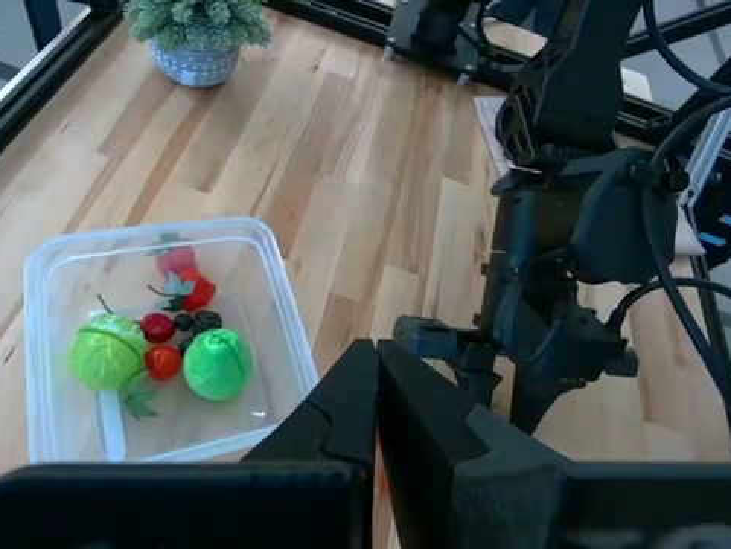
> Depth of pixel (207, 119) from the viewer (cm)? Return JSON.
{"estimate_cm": 50.9}
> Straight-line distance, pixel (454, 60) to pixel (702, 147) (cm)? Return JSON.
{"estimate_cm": 35.0}
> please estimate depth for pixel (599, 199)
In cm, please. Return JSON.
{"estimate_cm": 29.6}
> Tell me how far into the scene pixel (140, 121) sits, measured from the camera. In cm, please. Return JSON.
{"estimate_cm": 48.2}
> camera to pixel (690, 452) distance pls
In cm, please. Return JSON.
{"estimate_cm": 45.7}
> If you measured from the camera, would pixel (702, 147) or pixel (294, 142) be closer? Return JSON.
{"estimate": "pixel (294, 142)"}
